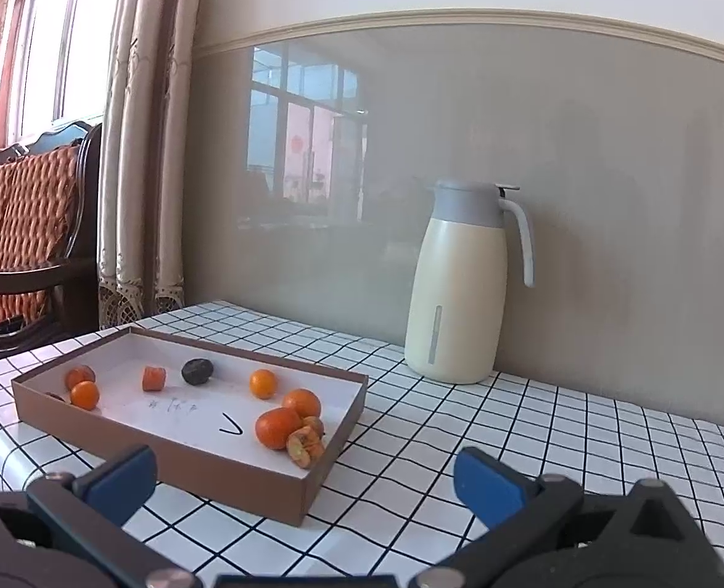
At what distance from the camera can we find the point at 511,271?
26.49 inches

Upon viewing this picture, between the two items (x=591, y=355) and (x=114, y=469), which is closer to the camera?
(x=114, y=469)

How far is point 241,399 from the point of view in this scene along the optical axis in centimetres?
50.1

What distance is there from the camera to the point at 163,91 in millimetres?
822

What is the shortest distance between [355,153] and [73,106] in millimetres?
1228

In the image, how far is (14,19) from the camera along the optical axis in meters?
1.42

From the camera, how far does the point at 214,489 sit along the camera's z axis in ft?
1.06

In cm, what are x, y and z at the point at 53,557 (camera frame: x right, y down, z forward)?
(-4.4, 3.7, 4.7)

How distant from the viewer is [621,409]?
577mm

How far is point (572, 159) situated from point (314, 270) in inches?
19.01

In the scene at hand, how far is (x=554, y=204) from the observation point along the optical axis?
0.64 metres

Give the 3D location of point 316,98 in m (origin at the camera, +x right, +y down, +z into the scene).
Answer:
(-0.074, -0.358, 0.783)

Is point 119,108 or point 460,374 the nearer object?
point 460,374

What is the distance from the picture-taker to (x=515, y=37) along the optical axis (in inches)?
24.19

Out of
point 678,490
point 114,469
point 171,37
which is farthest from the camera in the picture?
point 171,37

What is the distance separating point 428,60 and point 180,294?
67.8 centimetres

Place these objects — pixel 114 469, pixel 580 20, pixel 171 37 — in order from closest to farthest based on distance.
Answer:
1. pixel 114 469
2. pixel 580 20
3. pixel 171 37

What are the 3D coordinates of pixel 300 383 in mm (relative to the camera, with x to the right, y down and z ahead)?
(-71, 102, 519)

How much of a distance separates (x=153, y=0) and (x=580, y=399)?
1078 mm

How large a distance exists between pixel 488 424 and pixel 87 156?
992 mm

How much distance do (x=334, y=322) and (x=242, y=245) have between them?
0.25 metres

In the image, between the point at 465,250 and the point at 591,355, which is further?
the point at 591,355

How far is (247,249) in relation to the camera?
0.89m
